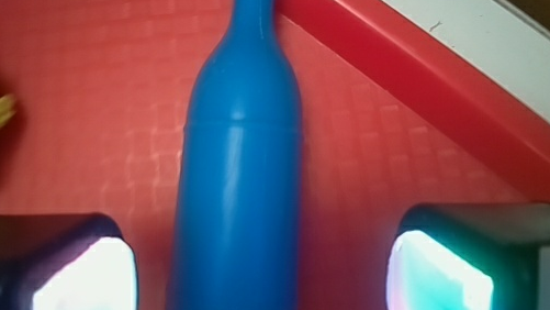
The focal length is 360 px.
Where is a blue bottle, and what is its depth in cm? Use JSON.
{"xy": [238, 190], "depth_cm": 8.8}
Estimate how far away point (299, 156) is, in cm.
10.0
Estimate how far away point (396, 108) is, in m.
0.12
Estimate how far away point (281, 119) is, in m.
0.10
